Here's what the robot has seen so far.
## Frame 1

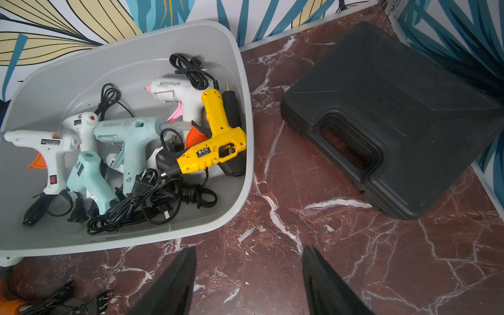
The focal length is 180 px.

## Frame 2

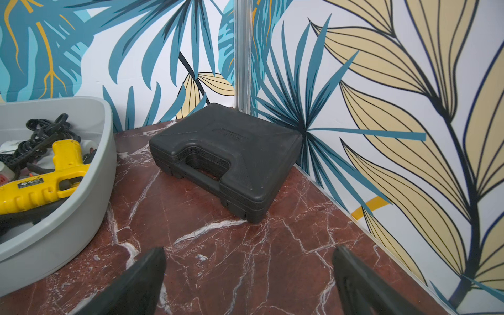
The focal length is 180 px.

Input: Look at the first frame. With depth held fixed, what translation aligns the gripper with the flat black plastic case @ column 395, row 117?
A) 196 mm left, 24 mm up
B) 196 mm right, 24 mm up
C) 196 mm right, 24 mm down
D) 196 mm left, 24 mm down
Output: B) 196 mm right, 24 mm up
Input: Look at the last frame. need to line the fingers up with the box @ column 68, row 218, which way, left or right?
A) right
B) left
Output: B) left
